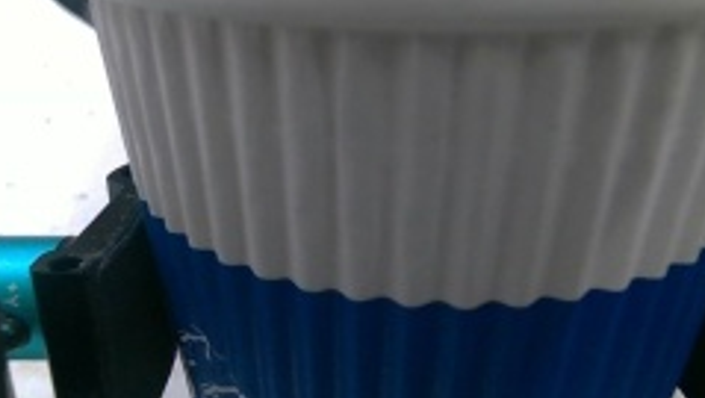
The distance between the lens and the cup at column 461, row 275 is 6cm.
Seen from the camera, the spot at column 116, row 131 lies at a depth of 30cm.
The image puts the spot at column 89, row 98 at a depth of 31cm.
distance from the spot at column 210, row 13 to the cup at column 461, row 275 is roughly 3cm
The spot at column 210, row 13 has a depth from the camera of 5cm.
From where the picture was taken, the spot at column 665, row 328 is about 6cm away.
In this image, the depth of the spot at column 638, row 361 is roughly 7cm.
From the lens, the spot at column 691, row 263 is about 6cm away.
